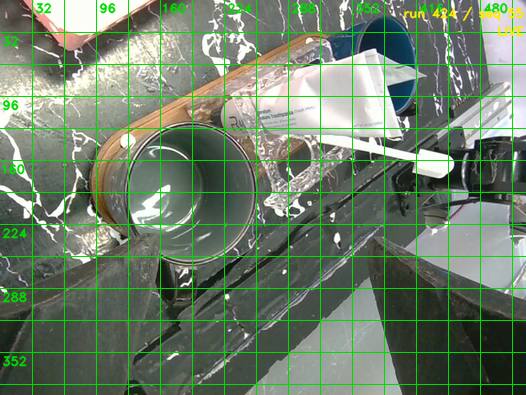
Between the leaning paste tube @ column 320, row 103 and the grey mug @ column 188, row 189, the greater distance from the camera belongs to the grey mug.
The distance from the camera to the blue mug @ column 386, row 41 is 14 inches.
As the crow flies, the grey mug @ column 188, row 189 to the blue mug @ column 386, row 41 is 9 inches.
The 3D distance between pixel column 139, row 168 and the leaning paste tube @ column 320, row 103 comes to 6 inches.
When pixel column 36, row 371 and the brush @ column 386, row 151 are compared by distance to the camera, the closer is pixel column 36, row 371.
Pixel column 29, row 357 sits 3 inches from the camera.
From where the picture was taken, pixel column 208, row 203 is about 12 inches away.
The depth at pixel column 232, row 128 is 11 inches.
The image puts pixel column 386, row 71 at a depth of 9 inches.
